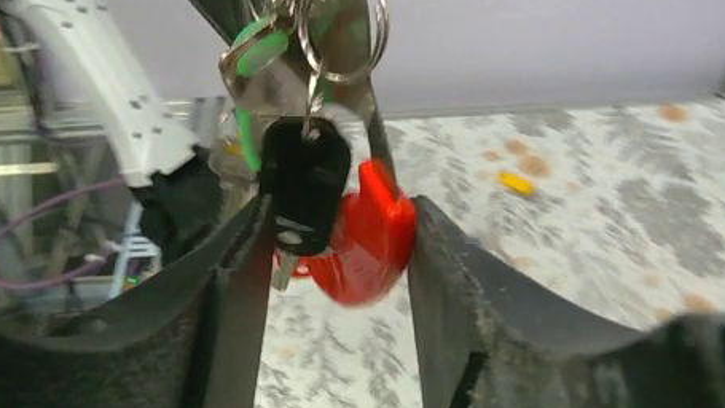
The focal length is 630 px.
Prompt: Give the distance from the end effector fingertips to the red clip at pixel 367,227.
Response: 1.4 cm.

